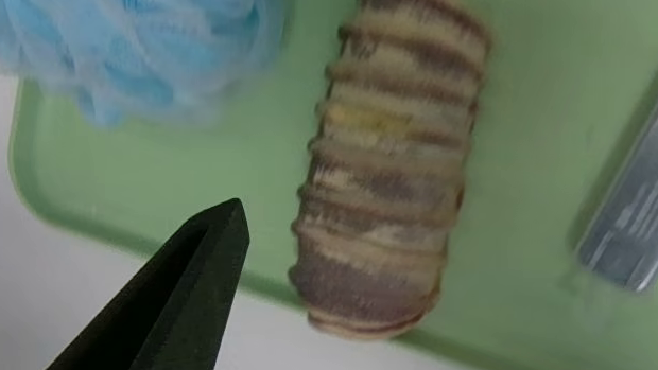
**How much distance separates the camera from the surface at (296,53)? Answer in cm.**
33.3 centimeters

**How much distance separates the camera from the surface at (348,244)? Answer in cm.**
28.2 centimeters

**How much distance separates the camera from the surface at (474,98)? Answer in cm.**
28.1 centimeters

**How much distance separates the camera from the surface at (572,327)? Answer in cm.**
29.0 centimeters

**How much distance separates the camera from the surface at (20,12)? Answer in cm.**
24.9 centimeters

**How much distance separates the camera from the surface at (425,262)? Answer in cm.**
28.1 centimeters

